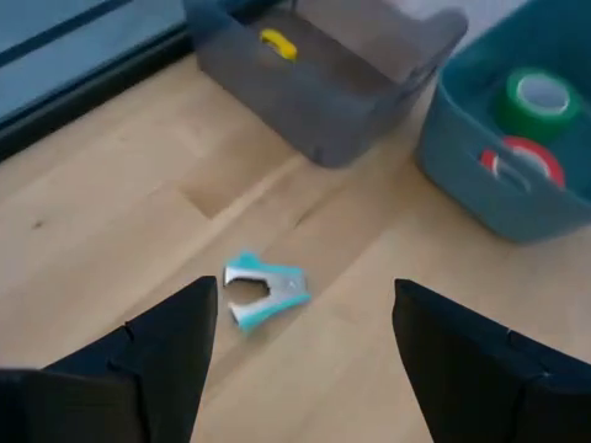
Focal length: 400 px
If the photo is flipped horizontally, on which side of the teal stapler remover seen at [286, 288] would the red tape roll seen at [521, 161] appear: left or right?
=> Left.
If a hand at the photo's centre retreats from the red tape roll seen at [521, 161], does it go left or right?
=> Left.
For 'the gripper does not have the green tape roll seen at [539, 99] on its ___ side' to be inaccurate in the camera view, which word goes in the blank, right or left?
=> Right.
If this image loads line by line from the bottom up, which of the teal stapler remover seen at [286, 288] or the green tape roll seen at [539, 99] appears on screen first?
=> The teal stapler remover.
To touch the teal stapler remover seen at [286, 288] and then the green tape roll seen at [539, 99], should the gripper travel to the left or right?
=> Right.
